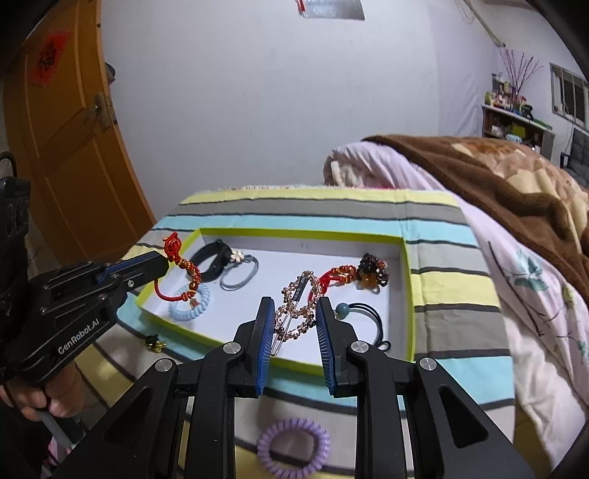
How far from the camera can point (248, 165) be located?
49.56 inches

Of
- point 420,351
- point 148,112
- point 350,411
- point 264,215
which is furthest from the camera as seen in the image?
point 148,112

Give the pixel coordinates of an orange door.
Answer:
(66, 147)

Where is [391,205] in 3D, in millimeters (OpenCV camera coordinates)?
(159, -67, 335)

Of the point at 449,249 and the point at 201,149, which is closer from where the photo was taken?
the point at 449,249

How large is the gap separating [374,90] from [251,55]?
0.764 m

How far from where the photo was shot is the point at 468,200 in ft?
1.311

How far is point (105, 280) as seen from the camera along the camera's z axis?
11.5 cm

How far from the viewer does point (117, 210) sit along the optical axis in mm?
876

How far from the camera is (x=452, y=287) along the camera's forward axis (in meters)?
0.196

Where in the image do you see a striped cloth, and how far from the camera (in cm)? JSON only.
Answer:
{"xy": [434, 236], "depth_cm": 26.1}

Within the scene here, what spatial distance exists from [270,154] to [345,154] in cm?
72.9

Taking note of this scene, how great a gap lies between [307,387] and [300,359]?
0.026m

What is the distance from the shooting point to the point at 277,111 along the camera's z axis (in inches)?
43.25

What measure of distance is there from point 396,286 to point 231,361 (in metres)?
0.197

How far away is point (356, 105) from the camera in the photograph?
3.756ft

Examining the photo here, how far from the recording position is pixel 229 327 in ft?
0.693

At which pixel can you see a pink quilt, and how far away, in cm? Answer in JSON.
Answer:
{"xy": [400, 169], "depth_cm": 48.1}

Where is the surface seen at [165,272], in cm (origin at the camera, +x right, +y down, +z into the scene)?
(-10.4, 2.1, 16.2)

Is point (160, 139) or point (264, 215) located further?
point (160, 139)
